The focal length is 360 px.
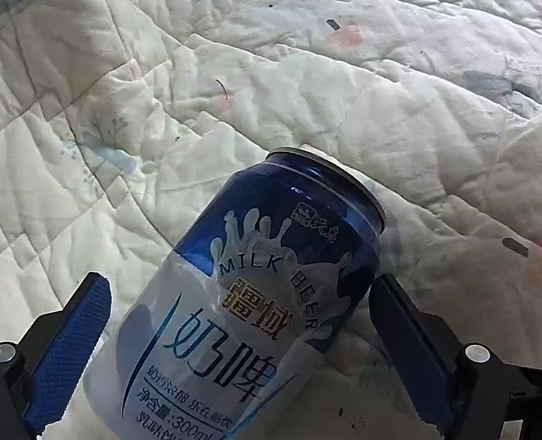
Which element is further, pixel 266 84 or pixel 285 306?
pixel 266 84

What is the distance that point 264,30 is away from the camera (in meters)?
0.242

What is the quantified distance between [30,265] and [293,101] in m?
0.186

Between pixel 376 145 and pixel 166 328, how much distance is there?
5.08 inches

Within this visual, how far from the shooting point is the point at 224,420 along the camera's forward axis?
90mm

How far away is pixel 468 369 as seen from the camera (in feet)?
0.235

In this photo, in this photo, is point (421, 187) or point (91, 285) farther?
point (421, 187)

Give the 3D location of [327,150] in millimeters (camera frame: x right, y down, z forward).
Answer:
(29, -35, 181)

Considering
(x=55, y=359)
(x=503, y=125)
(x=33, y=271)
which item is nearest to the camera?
(x=55, y=359)

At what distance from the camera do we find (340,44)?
21.1cm

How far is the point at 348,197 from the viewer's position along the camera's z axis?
107 millimetres

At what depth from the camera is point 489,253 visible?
0.435 ft

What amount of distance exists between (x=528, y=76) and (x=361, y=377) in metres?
0.178

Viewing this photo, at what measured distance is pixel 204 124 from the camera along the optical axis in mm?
218

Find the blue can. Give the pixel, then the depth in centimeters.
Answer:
(237, 330), 9.4 centimeters

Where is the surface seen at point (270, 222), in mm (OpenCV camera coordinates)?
(0, 1, 104)

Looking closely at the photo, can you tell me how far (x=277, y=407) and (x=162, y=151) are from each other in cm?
17.1

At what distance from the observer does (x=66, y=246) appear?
191mm
